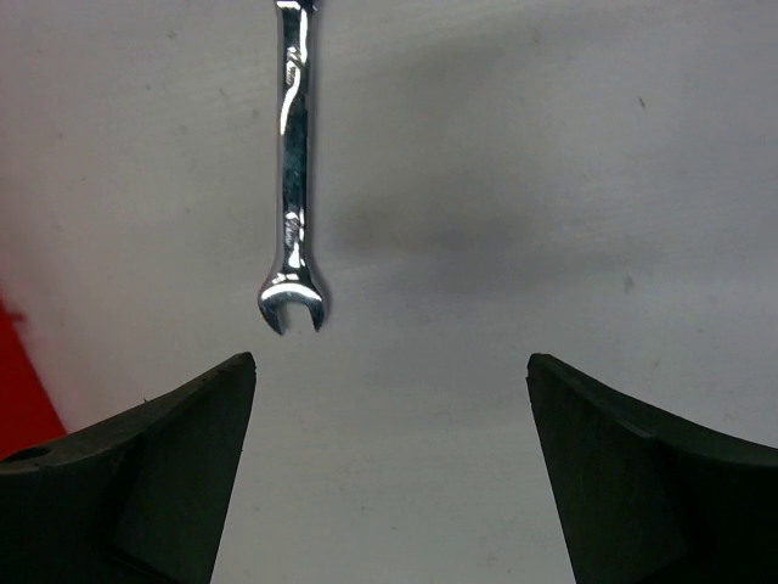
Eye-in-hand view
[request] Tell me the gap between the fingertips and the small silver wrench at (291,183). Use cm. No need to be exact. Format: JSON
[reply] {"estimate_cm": 8}
